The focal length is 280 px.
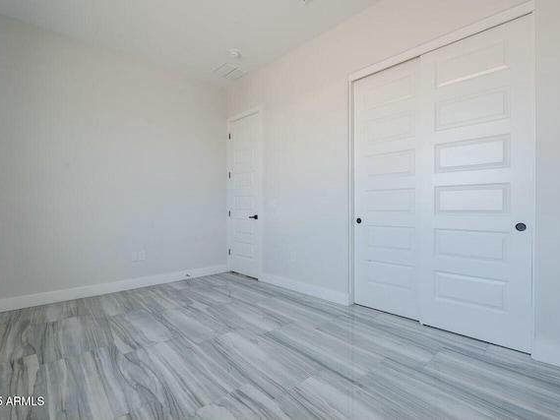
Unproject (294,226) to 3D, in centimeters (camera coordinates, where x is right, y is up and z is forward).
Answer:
(20, -22, 368)

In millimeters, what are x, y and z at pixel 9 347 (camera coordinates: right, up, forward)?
(-2093, -1069, 2235)

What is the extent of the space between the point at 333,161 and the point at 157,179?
258 centimetres

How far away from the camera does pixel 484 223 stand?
2.16 m

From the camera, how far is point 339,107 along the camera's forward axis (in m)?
3.13

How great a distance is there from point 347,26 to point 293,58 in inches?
33.1

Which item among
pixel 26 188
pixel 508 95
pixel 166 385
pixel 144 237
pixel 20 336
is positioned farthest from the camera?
pixel 144 237

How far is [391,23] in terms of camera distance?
105 inches

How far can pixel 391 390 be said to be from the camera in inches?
63.7

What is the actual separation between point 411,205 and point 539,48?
1421mm

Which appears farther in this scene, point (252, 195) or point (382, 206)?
point (252, 195)

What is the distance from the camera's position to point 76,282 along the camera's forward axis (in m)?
3.48

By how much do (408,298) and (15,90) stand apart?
468 centimetres

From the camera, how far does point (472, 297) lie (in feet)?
7.30

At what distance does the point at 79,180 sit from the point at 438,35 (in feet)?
13.7

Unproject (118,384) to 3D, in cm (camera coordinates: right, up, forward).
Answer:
(-98, -107, 174)

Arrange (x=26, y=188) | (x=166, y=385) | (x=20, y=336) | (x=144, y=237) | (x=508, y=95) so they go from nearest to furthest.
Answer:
(x=166, y=385), (x=508, y=95), (x=20, y=336), (x=26, y=188), (x=144, y=237)

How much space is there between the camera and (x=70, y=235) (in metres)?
3.45

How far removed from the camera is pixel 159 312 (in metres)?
2.96

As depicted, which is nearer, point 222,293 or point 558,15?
point 558,15

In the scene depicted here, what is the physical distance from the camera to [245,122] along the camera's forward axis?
4.50 metres

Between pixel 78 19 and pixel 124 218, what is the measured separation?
7.62ft

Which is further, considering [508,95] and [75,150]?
[75,150]
